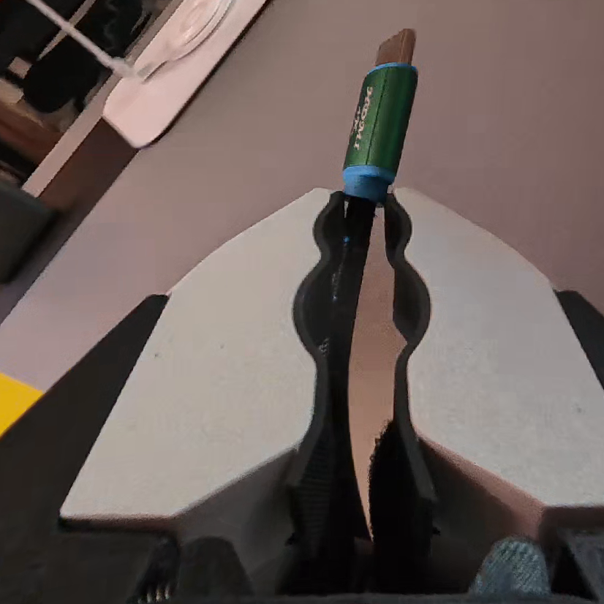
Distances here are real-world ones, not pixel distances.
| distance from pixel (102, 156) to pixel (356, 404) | 38.8cm |
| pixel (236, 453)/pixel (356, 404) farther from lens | pixel (356, 404) |
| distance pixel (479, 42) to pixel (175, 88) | 28.3cm |
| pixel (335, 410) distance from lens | 15.0cm |
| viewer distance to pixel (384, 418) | 20.8cm |
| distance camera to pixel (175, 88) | 46.6cm |
